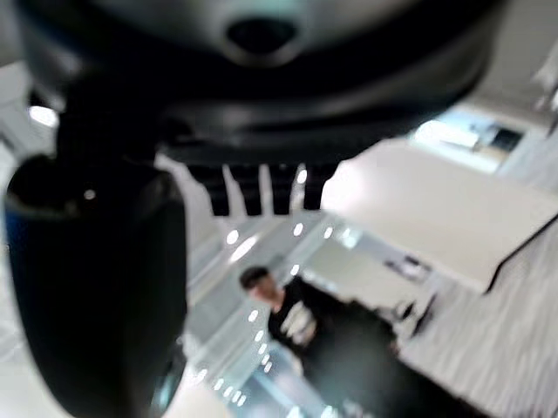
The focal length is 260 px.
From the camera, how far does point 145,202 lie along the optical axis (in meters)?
0.063

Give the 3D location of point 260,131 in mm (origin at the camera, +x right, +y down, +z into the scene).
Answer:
(-4, -21, 63)

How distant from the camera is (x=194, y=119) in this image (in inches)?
2.39

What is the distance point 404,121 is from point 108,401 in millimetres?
151

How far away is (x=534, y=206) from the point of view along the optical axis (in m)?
1.199

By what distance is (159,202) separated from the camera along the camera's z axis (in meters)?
0.066

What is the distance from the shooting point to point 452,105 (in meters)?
0.067

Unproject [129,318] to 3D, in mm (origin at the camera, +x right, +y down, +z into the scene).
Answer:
(-38, 26, 68)

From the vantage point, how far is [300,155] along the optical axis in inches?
2.93

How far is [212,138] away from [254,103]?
1.3 cm

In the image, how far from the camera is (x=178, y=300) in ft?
0.264

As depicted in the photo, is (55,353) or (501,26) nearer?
(501,26)

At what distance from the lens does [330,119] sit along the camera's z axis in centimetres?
6.3

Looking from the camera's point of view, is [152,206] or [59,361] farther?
[59,361]

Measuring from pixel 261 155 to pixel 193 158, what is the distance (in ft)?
0.058

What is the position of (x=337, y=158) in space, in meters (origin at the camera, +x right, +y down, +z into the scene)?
(0.021, -0.021, 0.093)

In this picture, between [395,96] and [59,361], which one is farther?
[59,361]

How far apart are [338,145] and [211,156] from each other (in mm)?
35

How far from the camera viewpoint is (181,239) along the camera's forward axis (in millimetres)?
80

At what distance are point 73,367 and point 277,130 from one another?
12.0 cm
